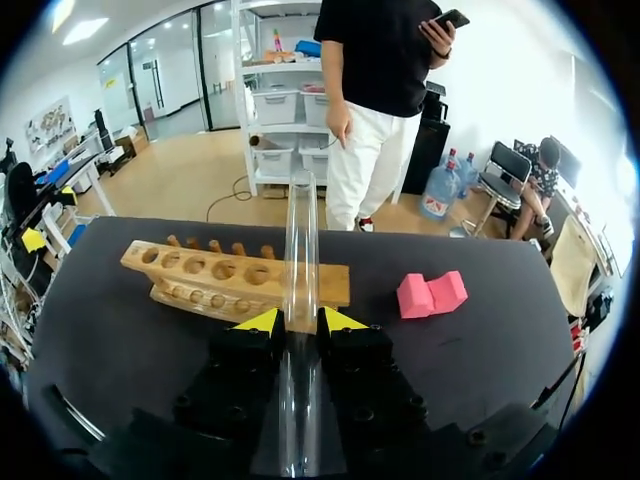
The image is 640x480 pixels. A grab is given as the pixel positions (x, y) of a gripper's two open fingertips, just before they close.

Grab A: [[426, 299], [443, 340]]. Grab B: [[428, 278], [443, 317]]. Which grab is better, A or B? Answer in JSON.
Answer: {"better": "B", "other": "finger_hits_object"}

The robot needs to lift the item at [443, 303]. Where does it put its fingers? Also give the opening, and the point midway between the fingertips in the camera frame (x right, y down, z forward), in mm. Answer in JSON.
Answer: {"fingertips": [[417, 272], [428, 331]], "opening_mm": 86, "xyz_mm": [145, 84, 227]}

